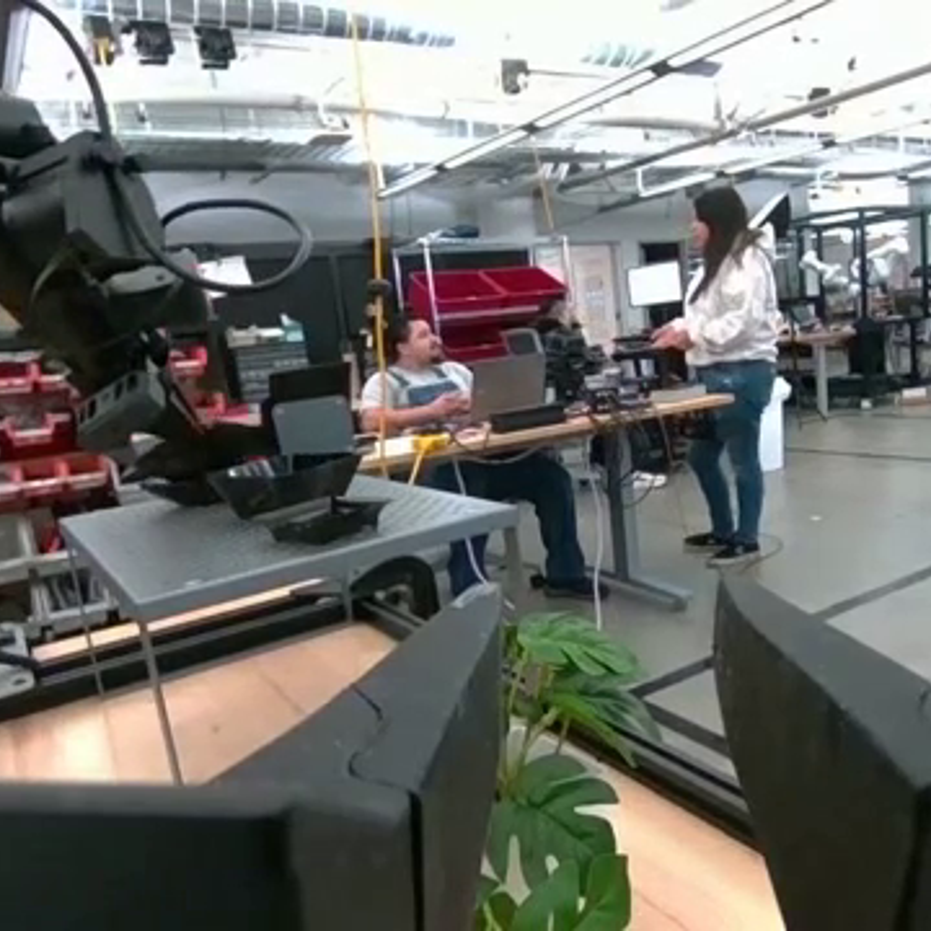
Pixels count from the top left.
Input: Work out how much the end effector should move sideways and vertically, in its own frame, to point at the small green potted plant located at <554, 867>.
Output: Right 0.4 cm, then down 20.4 cm
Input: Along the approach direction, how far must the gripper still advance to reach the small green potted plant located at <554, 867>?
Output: About 15.6 cm
